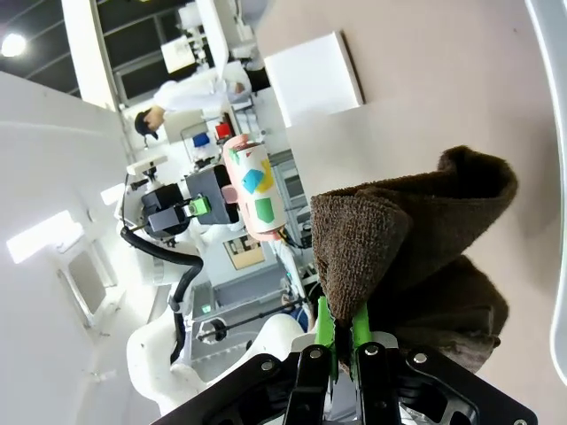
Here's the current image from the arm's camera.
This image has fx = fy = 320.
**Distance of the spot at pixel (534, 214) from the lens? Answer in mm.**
190 mm

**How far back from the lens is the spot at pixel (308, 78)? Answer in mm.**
397 mm

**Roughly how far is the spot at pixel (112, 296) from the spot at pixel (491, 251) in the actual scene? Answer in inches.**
132.5 in

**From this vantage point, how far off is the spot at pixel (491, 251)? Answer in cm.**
25.4 cm

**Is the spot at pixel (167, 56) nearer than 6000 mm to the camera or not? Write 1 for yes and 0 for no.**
1

